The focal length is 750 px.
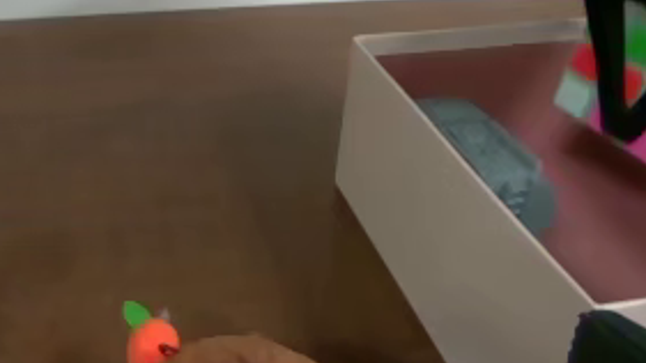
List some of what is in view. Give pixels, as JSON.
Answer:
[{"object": "small orange carrot", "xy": [150, 343]}]

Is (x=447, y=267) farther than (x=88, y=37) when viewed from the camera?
No

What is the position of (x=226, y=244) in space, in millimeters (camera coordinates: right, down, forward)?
(-50, 32, 384)

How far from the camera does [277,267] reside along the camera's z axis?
14.73 inches

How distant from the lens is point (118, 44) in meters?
0.555

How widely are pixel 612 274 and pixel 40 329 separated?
27.6 centimetres

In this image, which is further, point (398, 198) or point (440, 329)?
point (398, 198)

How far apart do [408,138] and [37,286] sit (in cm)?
18.4

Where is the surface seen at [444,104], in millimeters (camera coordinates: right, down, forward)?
(59, -39, 382)

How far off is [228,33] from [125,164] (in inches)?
7.70

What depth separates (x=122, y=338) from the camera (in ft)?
1.068

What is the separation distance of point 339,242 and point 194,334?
0.097m

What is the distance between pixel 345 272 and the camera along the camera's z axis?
379 millimetres

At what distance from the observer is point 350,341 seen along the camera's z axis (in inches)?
13.50

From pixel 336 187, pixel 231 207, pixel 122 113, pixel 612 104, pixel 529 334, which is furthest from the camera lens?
pixel 122 113

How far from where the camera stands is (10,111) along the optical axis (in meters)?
0.463

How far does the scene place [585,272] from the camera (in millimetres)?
396

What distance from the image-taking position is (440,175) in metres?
0.319
